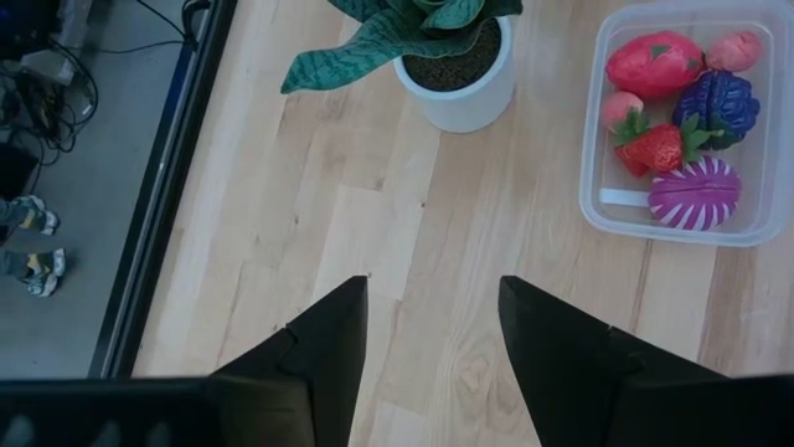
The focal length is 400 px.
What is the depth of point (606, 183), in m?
0.334
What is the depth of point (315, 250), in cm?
41.4
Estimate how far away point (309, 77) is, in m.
0.196
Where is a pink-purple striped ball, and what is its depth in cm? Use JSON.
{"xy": [694, 198], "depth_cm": 27.8}
